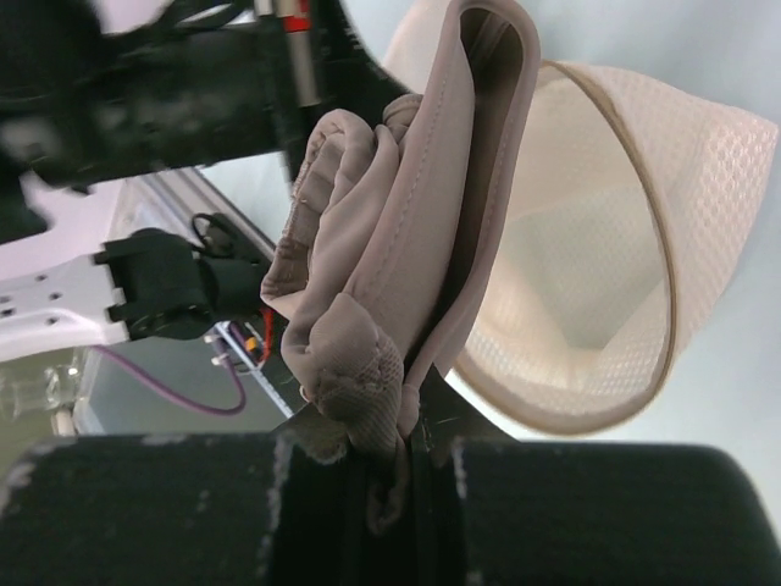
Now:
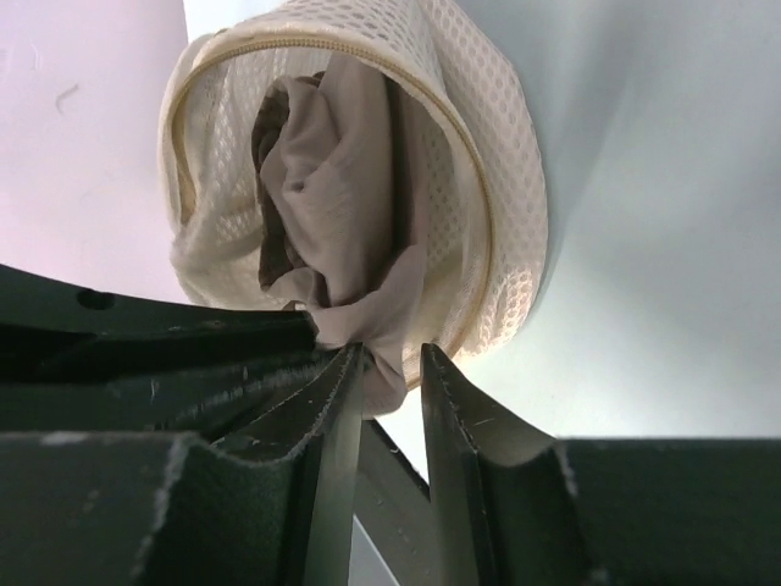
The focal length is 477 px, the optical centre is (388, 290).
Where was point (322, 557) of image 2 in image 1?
on the gripper
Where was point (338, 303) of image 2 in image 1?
moved
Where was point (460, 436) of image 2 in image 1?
on the gripper
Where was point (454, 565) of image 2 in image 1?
on the gripper
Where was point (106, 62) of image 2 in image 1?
out of view
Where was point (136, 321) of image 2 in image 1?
moved
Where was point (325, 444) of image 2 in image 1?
on the gripper
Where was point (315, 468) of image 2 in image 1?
on the gripper
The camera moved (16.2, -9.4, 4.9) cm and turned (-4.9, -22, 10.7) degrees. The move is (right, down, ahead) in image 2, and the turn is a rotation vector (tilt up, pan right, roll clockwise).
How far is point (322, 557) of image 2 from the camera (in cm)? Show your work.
Same point in image 1: it moves with the camera, so can't triangulate
Depth by eye ≈ 7.8 cm
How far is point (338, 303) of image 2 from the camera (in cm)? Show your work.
Same point in image 1: it moved, so can't triangulate
Depth by eye ≈ 15.6 cm
